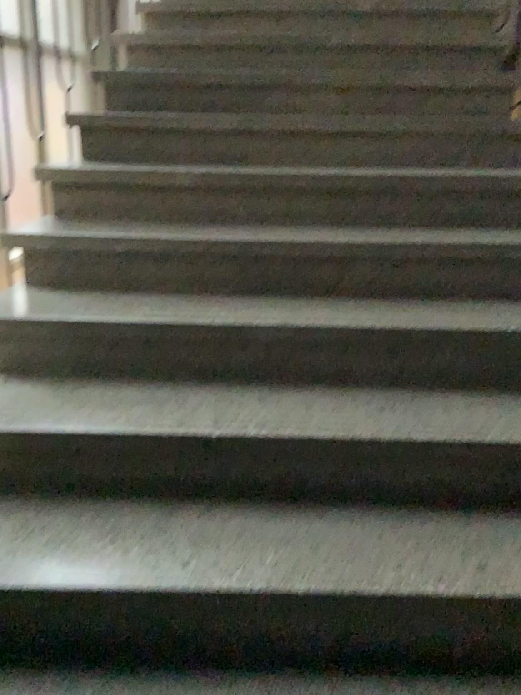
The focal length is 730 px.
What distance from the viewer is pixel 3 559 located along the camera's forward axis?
53.5 inches

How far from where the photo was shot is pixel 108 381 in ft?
5.86

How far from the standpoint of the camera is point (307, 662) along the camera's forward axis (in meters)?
1.31

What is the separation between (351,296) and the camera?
79.7 inches

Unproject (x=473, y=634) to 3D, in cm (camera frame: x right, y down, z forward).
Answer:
(38, 51, 129)

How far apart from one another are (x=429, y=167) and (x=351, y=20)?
125 centimetres

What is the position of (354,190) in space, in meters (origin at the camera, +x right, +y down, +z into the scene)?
(0.31, -0.51, 2.39)

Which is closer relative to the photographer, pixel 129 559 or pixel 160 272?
pixel 129 559

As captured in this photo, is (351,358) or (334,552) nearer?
(334,552)

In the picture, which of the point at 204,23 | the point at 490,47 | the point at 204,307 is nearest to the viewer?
the point at 204,307

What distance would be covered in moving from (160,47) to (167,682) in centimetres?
276

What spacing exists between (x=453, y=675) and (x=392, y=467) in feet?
1.36

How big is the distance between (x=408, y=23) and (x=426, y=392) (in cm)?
216

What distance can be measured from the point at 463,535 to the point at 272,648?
0.45 metres

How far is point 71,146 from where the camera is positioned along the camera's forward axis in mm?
2633

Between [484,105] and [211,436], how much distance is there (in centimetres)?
185

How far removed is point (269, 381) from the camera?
1781 mm

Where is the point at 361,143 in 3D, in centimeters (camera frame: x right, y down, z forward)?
(36, -72, 258)

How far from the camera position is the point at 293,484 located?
1545 millimetres

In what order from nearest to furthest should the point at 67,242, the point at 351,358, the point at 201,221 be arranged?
the point at 351,358 < the point at 67,242 < the point at 201,221

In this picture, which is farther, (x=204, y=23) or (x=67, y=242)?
(x=204, y=23)

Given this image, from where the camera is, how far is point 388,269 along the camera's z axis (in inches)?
81.7

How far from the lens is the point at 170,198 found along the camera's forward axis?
7.65 ft
